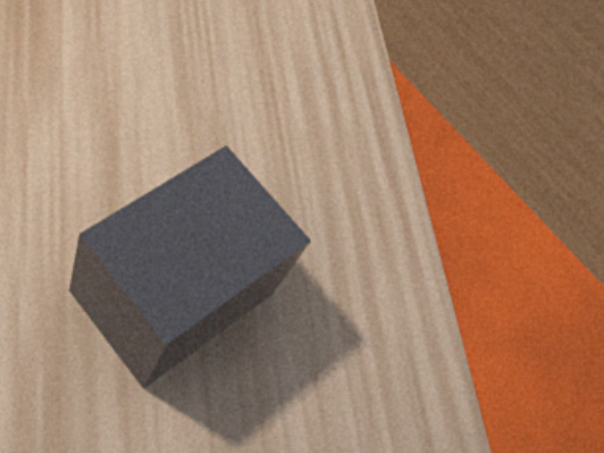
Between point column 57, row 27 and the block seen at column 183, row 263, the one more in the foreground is the block seen at column 183, row 263.
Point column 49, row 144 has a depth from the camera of 26.1 centimeters.
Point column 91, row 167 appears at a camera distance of 26.2 centimeters.
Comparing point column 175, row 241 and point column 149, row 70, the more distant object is point column 149, row 70.
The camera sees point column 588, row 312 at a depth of 29.8 centimeters.
